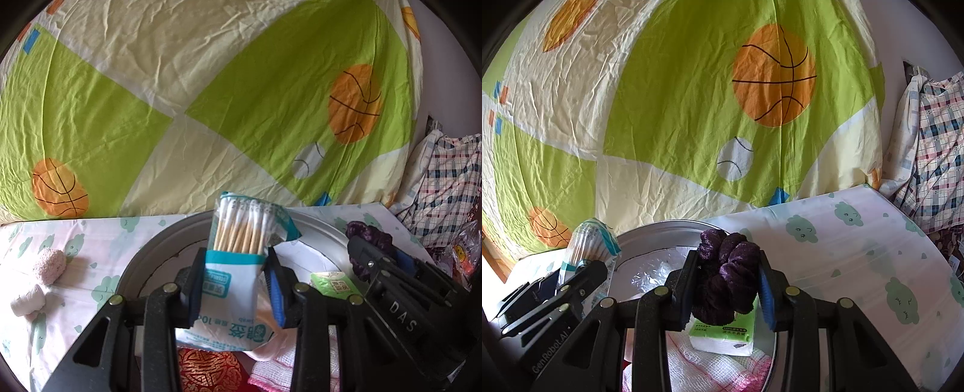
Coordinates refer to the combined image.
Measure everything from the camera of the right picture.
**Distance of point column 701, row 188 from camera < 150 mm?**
no

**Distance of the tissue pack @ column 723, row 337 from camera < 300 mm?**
yes

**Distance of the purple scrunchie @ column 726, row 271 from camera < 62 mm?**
no

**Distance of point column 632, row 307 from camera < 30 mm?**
no

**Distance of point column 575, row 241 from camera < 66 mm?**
no

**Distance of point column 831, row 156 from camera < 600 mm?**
yes

